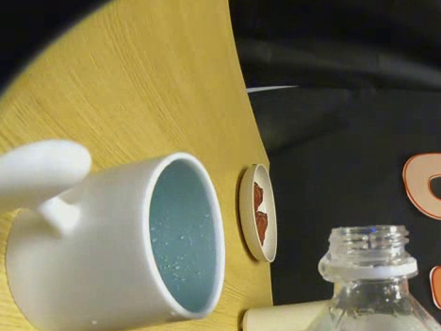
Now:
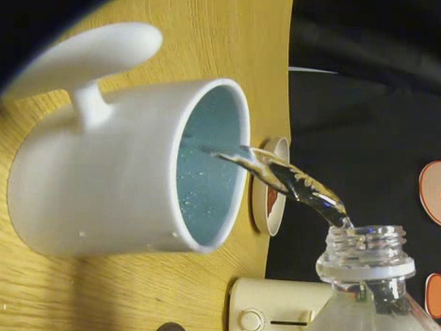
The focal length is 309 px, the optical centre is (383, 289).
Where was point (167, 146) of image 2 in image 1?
[138, 234]
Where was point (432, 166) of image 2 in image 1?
[413, 160]
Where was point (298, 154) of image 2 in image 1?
[278, 176]
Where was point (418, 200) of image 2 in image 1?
[406, 196]
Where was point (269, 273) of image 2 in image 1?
[275, 300]
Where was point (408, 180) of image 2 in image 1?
[392, 179]
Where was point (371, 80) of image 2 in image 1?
[333, 87]
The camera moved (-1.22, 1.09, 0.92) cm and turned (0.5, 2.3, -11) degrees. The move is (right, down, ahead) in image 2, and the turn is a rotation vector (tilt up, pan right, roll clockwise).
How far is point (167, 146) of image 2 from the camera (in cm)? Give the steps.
Same point in image 1: (138, 234)
Lens distortion: too large to triangulate
Estimated depth ≈ 4.6 cm
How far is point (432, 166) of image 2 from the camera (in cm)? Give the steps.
Same point in image 1: (413, 160)
Lens distortion: too large to triangulate
Estimated depth ≈ 86.2 cm
